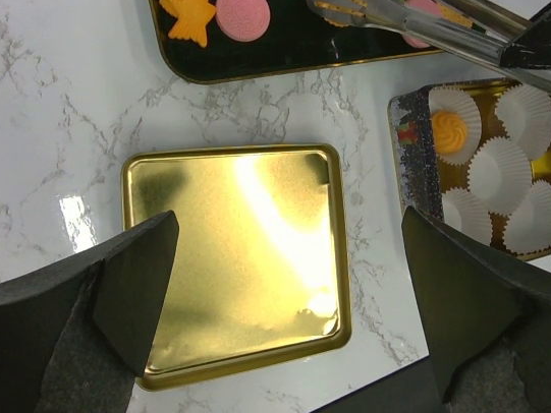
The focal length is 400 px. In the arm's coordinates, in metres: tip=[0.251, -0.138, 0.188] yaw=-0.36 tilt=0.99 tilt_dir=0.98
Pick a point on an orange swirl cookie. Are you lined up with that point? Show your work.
Orange swirl cookie: at (450, 128)
Spot straight below the gripper: (216, 210)
Offset right in the picture ≈ 0.212 m
Offset up in the picture ≈ 0.073 m
Picture right, in the arm's axes = (cos(yaw), sin(yaw)) = (cos(-0.36), sin(-0.36)) = (0.936, -0.352)
Picture up, in the arm's axes = (-sin(yaw), cos(yaw)) = (0.352, 0.936)
Move = offset right × picture right + offset up × picture up = 0.212 × (0.936, -0.352) + 0.073 × (0.352, 0.936) = (0.224, -0.006) m
New position = tip + move = (0.251, -0.138) + (0.224, -0.006) = (0.475, -0.144) m
Distance to move = √(0.224² + (-0.006)²) = 0.224 m
Lined up (within 0.02 m)? 0.224 ≥ 0.02, so no
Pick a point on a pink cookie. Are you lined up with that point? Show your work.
Pink cookie: at (241, 6)
Spot straight below the gripper: (216, 210)
Offset right in the picture ≈ 0.015 m
Offset up in the picture ≈ 0.162 m
Picture right, in the arm's axes = (cos(yaw), sin(yaw)) = (cos(-0.36), sin(-0.36)) = (0.936, -0.352)
Picture up, in the arm's axes = (-sin(yaw), cos(yaw)) = (0.352, 0.936)
Move = offset right × picture right + offset up × picture up = 0.015 × (0.936, -0.352) + 0.162 × (0.352, 0.936) = (0.071, 0.146) m
New position = tip + move = (0.251, -0.138) + (0.071, 0.146) = (0.322, 0.008) m
Distance to move = √(0.071² + 0.146²) = 0.162 m
Lined up (within 0.02 m)? 0.162 ≥ 0.02, so no
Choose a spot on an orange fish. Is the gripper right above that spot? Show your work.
Orange fish: at (185, 0)
Spot straight below the gripper: (216, 210)
Offset right in the picture ≈ -0.029 m
Offset up in the picture ≈ 0.156 m
Picture right, in the arm's axes = (cos(yaw), sin(yaw)) = (cos(-0.36), sin(-0.36)) = (0.936, -0.352)
Picture up, in the arm's axes = (-sin(yaw), cos(yaw)) = (0.352, 0.936)
Move = offset right × picture right + offset up × picture up = -0.029 × (0.936, -0.352) + 0.156 × (0.352, 0.936) = (0.028, 0.156) m
New position = tip + move = (0.251, -0.138) + (0.028, 0.156) = (0.279, 0.018) m
Distance to move = √(0.028² + 0.156²) = 0.158 m
Lined up (within 0.02 m)? 0.158 ≥ 0.02, so no
